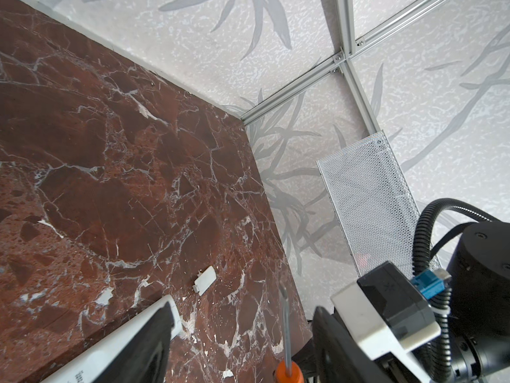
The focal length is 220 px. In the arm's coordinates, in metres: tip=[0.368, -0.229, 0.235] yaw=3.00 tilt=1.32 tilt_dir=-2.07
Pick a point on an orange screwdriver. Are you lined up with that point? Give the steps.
Orange screwdriver: pixel (289, 376)
Spot straight below the gripper: (36, 354)
Offset right in the image ~ 0.104 m
Offset up in the image ~ -0.016 m
Image right, in the arm's axes = (cos(yaw), sin(yaw)) = (cos(3.00), sin(3.00)) = (-0.990, 0.141)
Image up, in the arm's axes = (-sin(yaw), cos(yaw)) = (-0.141, -0.990)
Move = offset right * image right + offset up * image up = 0.104 * (-0.990, 0.141) + (-0.016) * (-0.141, -0.990) = (-0.101, 0.031) m
Target = tip + move = (0.368, -0.229) + (-0.101, 0.031) = (0.267, -0.198) m
Length of the move = sqrt((-0.101)**2 + 0.031**2) = 0.106 m
Lined up (within 0.02 m)? 0.106 >= 0.02, so no
